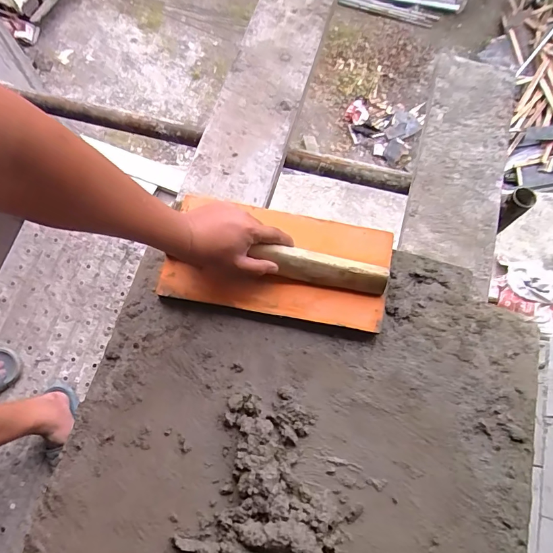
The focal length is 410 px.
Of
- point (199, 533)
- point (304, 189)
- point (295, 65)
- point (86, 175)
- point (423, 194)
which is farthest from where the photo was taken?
point (304, 189)

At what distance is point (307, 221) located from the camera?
0.619 meters

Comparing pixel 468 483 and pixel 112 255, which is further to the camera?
pixel 112 255

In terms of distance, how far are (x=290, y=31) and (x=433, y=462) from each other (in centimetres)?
81.8

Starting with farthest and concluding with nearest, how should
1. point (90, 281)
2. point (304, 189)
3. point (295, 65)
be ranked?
point (304, 189)
point (90, 281)
point (295, 65)

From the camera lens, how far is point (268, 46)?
2.665ft

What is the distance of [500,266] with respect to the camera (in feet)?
7.811

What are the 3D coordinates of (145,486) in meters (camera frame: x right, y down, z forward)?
(-0.170, 0.272, 0.527)

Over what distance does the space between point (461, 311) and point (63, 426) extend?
2.888 ft

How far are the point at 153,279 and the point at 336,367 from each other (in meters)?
0.302

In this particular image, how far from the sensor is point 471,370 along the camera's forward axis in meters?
0.585

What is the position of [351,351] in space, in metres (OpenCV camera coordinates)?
(0.107, 0.107, 0.587)

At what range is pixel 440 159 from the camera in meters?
0.723

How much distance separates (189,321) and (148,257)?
0.412 ft

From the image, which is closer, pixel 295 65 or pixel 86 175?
pixel 86 175

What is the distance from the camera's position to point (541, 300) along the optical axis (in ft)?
7.200

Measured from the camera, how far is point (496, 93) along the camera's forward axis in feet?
2.485

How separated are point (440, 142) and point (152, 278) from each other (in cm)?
55.6

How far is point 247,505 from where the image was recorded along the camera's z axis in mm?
514

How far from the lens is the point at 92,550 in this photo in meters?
0.498

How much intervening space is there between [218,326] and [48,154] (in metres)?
0.342

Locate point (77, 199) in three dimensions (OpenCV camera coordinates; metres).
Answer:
(-0.173, -0.067, 0.354)

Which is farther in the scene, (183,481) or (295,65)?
(295,65)
